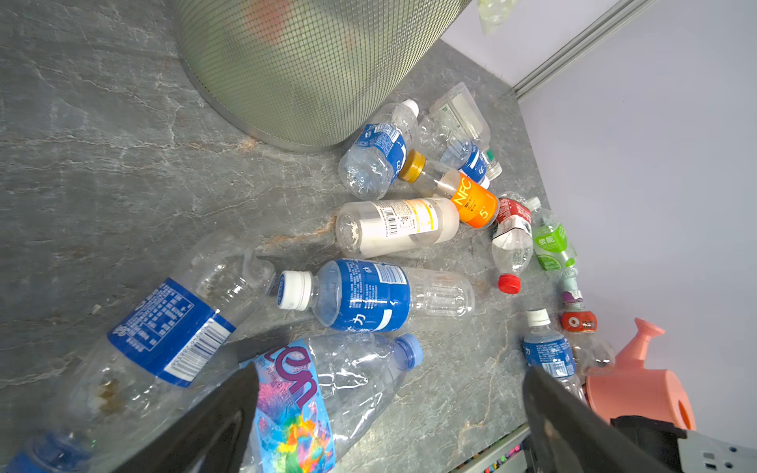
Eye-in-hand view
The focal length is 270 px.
[request] Along the approach direction, how far must the gripper still advance to reach the white-capped bottle at (382,227), in cm? Round it. Don't use digits.
[reply] nineteen centimetres
